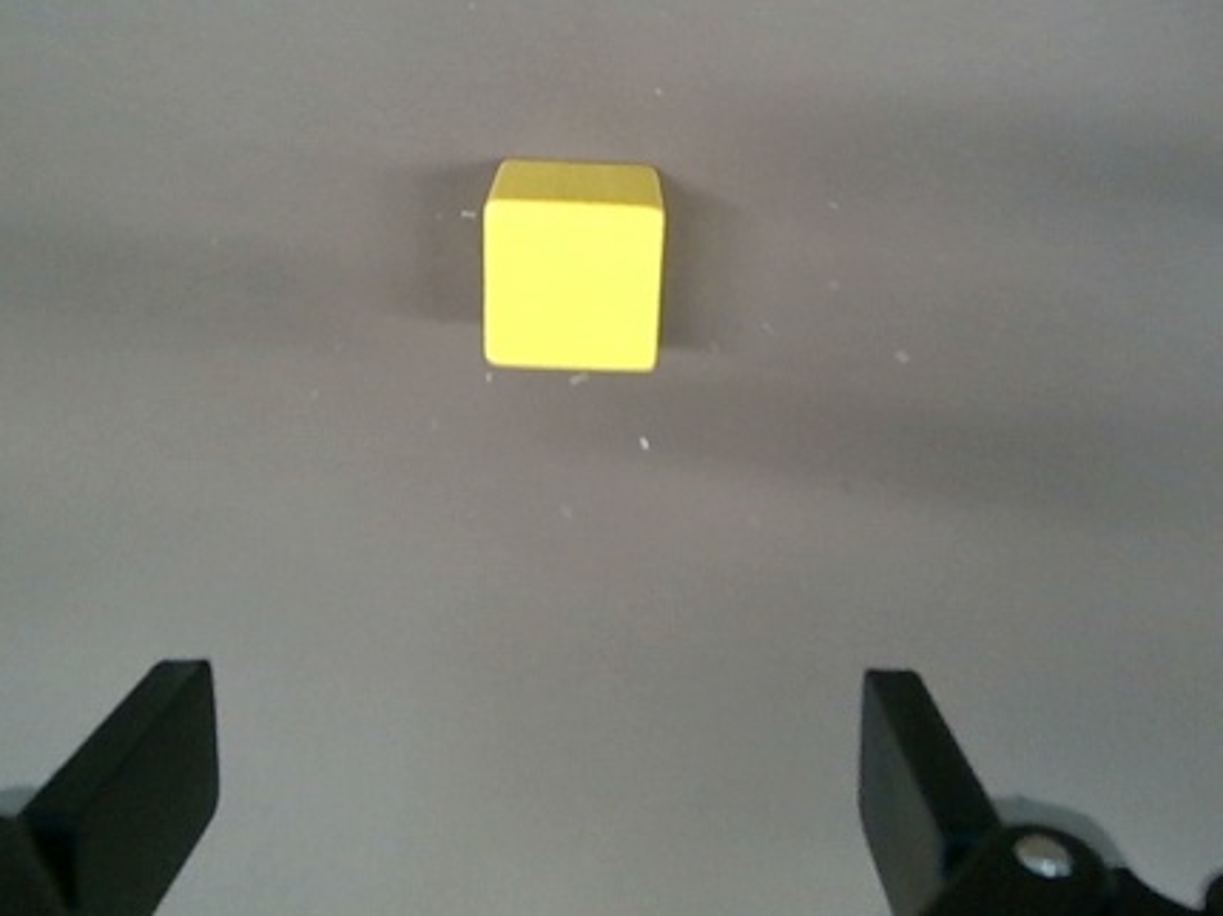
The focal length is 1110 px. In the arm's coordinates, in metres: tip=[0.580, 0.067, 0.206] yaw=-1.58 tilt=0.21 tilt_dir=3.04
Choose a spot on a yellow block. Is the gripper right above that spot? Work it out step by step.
Yellow block: pixel (573, 231)
Spot straight below the gripper: (588, 318)
Error right in the image ≈ -0.004 m
Error up in the image ≈ 0.026 m
Image right, in the arm's axes = (cos(yaw), sin(yaw)) = (cos(-1.58), sin(-1.58)) = (-0.009, -1.000)
Image up, in the arm's axes = (-sin(yaw), cos(yaw)) = (1.000, -0.009)
Move = error right × image right + error up × image up = -0.004 × (-0.009, -1.000) + 0.026 × (1.000, -0.009) = (0.026, 0.004) m
Goal = tip + move = (0.580, 0.067) + (0.026, 0.004) = (0.606, 0.071) m
Distance to move = √(0.026² + 0.004²) = 0.026 m
Lined up (within 0.02 m)? 0.026 ≥ 0.02, so no
